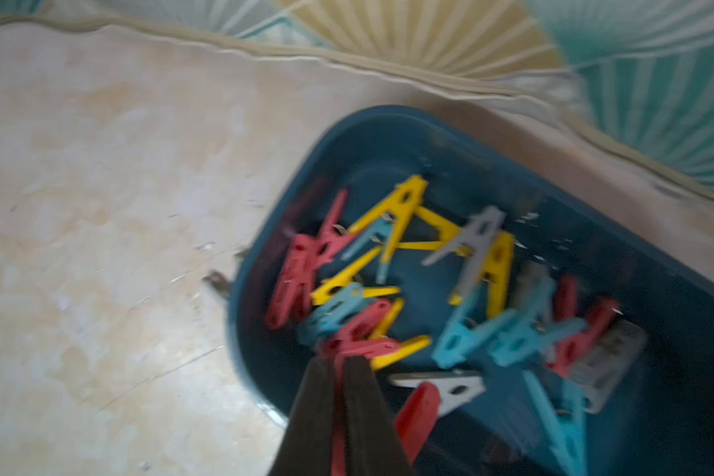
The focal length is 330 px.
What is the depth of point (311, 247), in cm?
21.9
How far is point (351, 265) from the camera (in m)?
0.224
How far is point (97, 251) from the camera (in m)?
0.256
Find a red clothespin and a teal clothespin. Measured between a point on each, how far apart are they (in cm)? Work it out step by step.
Red clothespin: at (574, 346), depth ≈ 20.4 cm
Teal clothespin: at (564, 427), depth ≈ 19.9 cm
Difference in the image plane ≈ 4.4 cm
Depth difference = 20.4 - 19.9 = 0.5 cm
Straight-line distance = √(difference in the image plane² + depth difference²) = √(4.4² + 0.5²) = 4.4 cm
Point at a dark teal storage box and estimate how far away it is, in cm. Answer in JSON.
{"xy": [689, 431], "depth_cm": 17.3}
